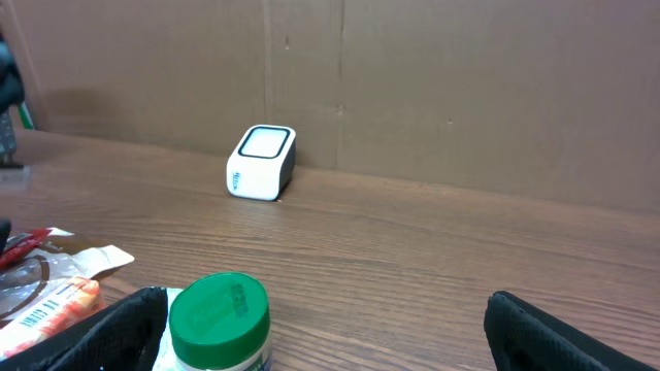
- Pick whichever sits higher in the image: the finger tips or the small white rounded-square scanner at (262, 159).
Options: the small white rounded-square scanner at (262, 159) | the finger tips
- the small white rounded-square scanner at (262, 159)
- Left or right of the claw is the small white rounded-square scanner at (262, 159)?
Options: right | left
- left
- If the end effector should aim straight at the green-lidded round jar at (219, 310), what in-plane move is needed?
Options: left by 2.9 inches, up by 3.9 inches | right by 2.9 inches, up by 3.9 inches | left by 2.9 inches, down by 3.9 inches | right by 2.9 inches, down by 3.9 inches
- left by 2.9 inches, down by 3.9 inches
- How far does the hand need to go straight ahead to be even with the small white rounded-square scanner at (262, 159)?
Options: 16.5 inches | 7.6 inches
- 16.5 inches
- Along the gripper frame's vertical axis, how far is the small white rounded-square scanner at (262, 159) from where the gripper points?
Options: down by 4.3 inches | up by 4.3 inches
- down by 4.3 inches
